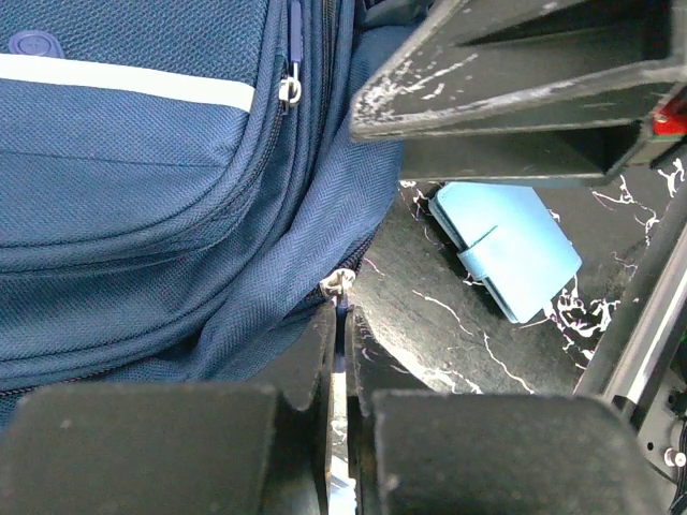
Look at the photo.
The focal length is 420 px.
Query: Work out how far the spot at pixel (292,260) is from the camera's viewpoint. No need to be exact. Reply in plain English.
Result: Relative to the camera, the spot at pixel (292,260) sits at a depth of 15 cm.
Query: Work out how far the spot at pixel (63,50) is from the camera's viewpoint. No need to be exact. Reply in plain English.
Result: Relative to the camera, the spot at pixel (63,50) sits at a depth of 14 cm.
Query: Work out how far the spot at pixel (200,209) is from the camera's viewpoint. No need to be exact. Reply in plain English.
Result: Relative to the camera, the spot at pixel (200,209) sits at a depth of 14 cm.
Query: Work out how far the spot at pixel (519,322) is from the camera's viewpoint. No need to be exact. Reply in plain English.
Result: Relative to the camera, the spot at pixel (519,322) sits at a depth of 30 cm.
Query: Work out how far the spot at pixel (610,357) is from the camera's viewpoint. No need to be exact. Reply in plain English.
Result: Relative to the camera, the spot at pixel (610,357) sits at a depth of 32 cm.
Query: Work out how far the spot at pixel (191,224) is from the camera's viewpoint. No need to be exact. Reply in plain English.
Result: Relative to the camera, the spot at pixel (191,224) sits at a depth of 14 cm.
